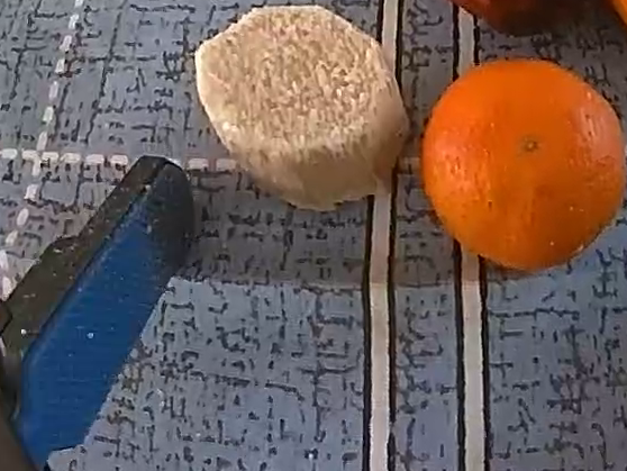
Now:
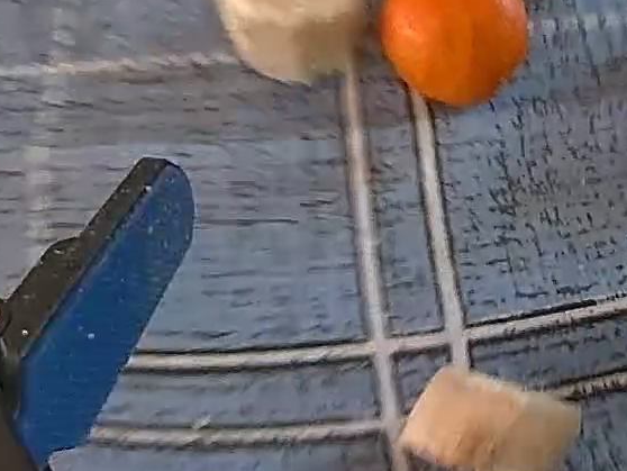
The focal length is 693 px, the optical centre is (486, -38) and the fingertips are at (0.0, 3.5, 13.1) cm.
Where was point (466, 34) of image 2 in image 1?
[526, 188]
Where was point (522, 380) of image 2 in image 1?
out of view
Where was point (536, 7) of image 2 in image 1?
out of view
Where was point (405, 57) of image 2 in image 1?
[447, 206]
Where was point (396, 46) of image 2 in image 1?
[437, 188]
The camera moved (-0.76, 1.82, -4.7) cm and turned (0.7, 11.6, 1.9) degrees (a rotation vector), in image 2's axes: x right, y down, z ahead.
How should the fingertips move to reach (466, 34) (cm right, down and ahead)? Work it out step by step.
Same point in image 1: (526, 188)
Lens distortion: small
Corrected for the turn = (526, 188) rotated by (-0.7, -11.6, -1.9) degrees = (393, 200)
Shift in y = 200 - 34 = 166 px
Pixels from centre = 200 - (-38) = 238 px
Depth = (focal length · move down - pixels from centre · move ahead) / shift = (693 · 1.82 - 238 · (-4.7)) / 166 = (1261.26 - (-1118.6)) / 166 = 2379.86 / 166 = 14.3 cm
Right of the camera = (x - centre x) · depth / focal length = (466 - 486) · 14.3 / 693 = -0.4 cm
Down from the camera = (y - centre y) · depth / focal length = (34 - (-38)) · 14.3 / 693 = 1.5 cm
Offset = (right, down, depth) - fingertips = (-0.4, 1.5, 14.3) - (0.0, 3.5, 13.1) = (-0.4, -2.0, 1.2) cm
Between the fingers? no
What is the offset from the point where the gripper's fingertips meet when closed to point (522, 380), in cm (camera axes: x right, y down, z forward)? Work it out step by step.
Same point in image 1: out of view, so can't triangulate
Estimated depth ≈ 11.8 cm
Right of the camera ≈ 0.7 cm
Down from the camera ≈ 8.2 cm
Offset = (right, down, depth) - fingertips = (0.7, 8.2, 11.8) - (0.0, 3.5, 13.1) = (0.7, 4.7, -1.3) cm
Between the fingers? no
